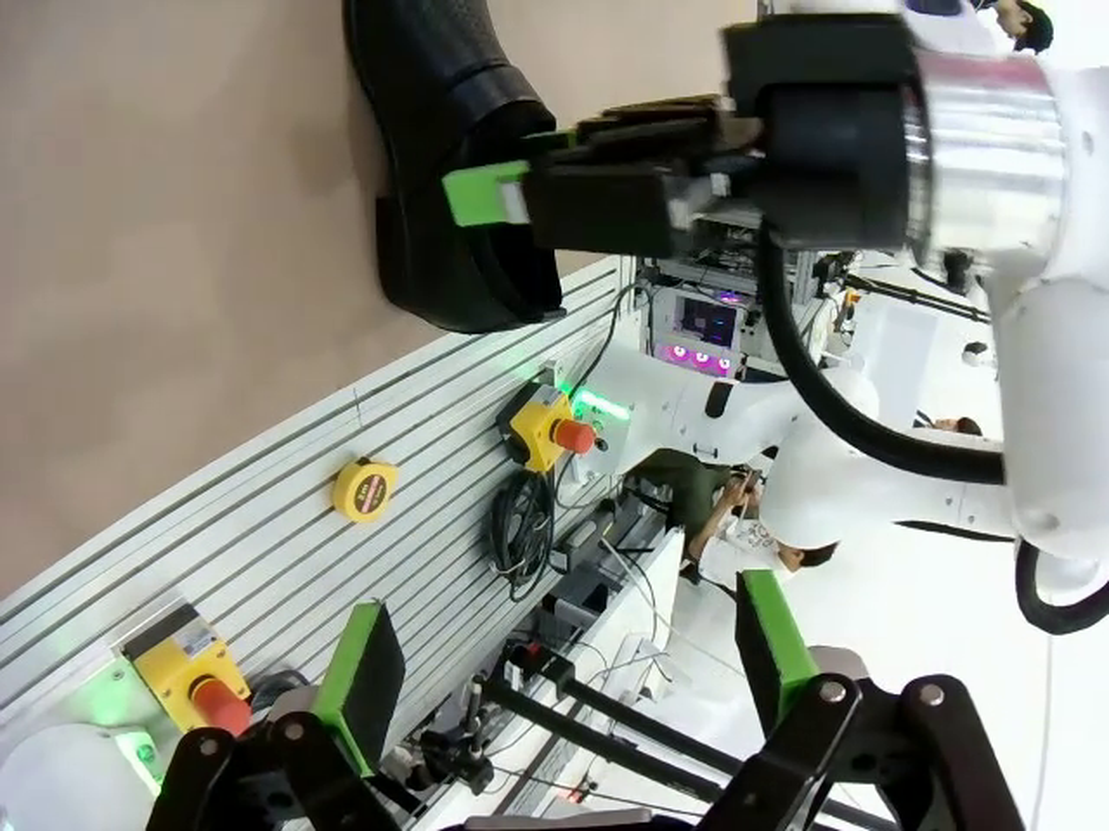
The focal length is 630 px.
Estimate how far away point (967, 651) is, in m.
2.208
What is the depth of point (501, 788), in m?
0.824
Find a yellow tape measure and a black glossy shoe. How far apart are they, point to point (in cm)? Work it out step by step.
Yellow tape measure: at (364, 485), depth ~ 56.3 cm
Black glossy shoe: at (453, 104), depth ~ 26.1 cm
Offset in the image plane ~ 24.0 cm
Depth offset = 56.3 - 26.1 = 30.2 cm
Distance = sqrt(offset in the image plane**2 + depth offset**2) = sqrt(24.0**2 + 30.2**2) = 38.6 cm
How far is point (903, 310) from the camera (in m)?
2.279
